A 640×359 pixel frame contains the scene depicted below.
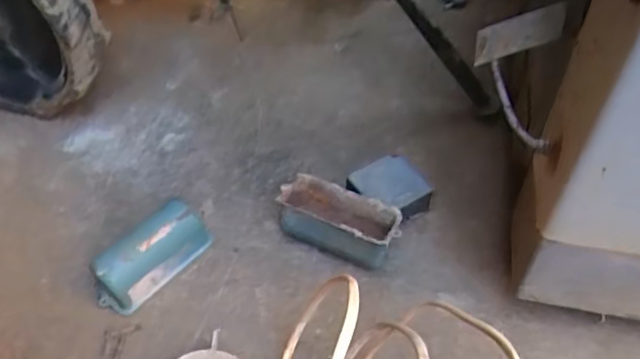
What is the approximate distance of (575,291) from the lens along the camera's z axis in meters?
0.461

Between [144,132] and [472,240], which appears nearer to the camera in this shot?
[472,240]

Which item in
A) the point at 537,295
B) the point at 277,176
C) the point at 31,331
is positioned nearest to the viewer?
the point at 537,295

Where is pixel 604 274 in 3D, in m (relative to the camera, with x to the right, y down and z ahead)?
(0.227, 0.076, 0.433)

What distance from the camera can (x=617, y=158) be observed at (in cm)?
34.1

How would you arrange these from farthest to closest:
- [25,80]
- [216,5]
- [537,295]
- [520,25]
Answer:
[216,5]
[25,80]
[537,295]
[520,25]

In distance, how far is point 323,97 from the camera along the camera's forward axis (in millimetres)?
741

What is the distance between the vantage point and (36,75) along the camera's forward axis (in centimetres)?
73.0

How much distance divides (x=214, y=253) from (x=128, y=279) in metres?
0.094

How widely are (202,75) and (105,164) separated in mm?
197

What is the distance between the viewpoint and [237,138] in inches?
28.18

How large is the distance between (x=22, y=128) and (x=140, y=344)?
41.0 centimetres

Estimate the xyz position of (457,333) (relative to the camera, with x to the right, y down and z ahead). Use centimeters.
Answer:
(13.0, 14.6, 51.7)

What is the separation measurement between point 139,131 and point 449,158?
40.7cm

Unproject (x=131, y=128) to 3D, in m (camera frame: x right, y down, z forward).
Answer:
(-0.253, -0.068, 0.732)

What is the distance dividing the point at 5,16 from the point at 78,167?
201mm

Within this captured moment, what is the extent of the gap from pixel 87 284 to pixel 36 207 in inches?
5.73

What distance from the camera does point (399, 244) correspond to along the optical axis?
1.926 ft

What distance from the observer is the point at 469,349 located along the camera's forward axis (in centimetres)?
50.8

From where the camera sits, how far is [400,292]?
557mm

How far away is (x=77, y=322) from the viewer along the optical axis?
0.555 meters

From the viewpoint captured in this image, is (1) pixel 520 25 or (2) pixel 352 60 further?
(2) pixel 352 60
